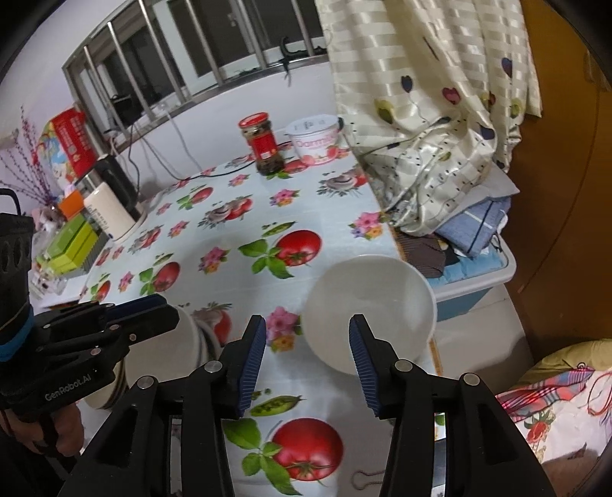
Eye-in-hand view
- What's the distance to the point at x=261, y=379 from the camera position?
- Approximately 220 millimeters
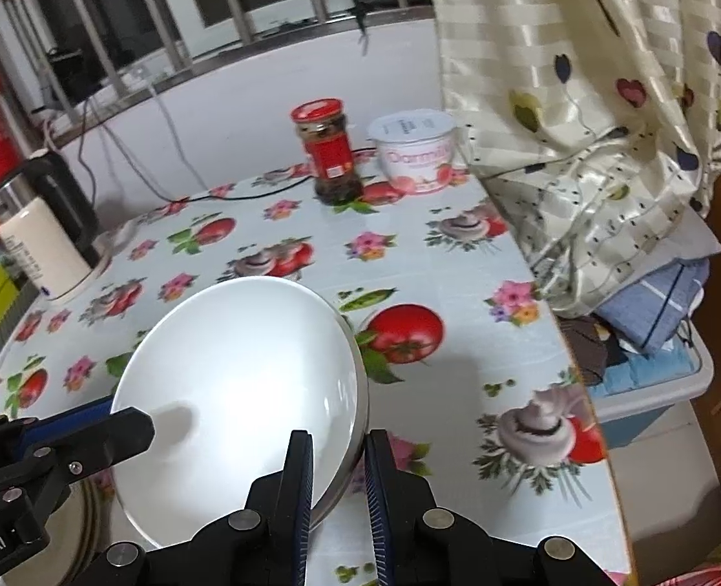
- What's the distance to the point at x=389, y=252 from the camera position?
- Approximately 424 millimeters
